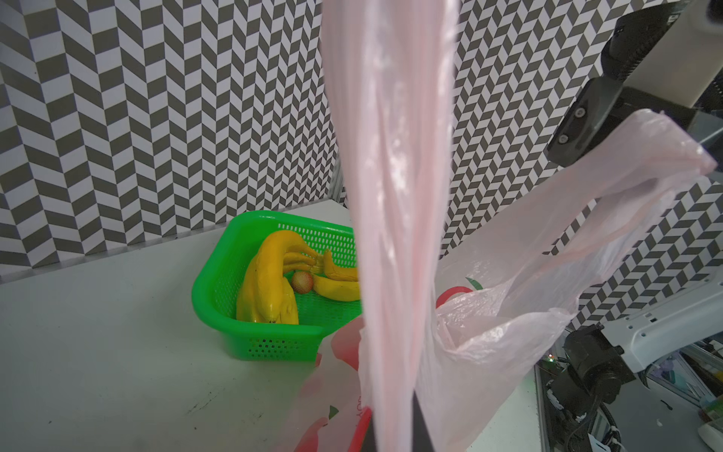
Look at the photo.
* **viewer distance to pixel (587, 58):** 21.3 inches
* **pixel (587, 58) to pixel (682, 312) dist:** 19.7 inches
* **pixel (534, 133) camera range:** 24.3 inches
* **measured depth of pixel (682, 312):** 13.4 inches
* **pixel (209, 271) range from camera:** 12.0 inches
* **distance from camera to pixel (133, 286):** 14.3 inches
